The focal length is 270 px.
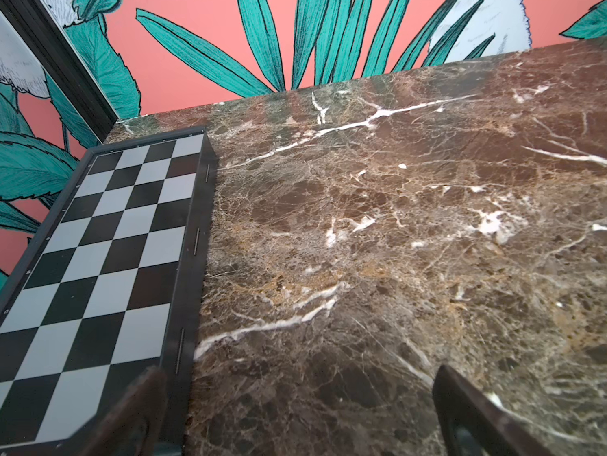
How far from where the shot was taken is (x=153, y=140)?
269 millimetres

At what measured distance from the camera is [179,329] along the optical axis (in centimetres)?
16.1

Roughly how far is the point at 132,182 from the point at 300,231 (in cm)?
15.0

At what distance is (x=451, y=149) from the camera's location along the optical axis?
0.848 feet

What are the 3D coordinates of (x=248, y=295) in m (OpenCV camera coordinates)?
(-0.040, 0.045, 0.197)

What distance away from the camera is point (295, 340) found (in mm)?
174

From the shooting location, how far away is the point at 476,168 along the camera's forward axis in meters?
0.240

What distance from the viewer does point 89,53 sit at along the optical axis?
0.353 m

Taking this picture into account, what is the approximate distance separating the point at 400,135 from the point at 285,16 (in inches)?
8.16

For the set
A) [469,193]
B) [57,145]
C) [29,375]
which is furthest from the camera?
[57,145]

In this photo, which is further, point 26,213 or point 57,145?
point 57,145

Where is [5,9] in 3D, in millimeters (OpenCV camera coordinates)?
(-332, -227, 292)

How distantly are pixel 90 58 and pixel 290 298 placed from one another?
0.413 m

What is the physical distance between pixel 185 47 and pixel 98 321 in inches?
13.32

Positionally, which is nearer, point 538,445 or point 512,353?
point 538,445

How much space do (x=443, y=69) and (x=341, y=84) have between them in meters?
0.128

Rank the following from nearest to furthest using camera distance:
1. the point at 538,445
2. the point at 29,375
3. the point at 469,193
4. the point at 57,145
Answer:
the point at 538,445
the point at 29,375
the point at 469,193
the point at 57,145

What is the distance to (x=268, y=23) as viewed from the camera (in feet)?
1.120

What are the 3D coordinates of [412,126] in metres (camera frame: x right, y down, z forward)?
(0.113, -0.099, 0.286)

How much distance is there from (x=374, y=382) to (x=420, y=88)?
308 millimetres

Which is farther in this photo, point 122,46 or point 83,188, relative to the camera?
point 122,46

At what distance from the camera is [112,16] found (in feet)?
1.069

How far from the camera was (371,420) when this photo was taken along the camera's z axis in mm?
145
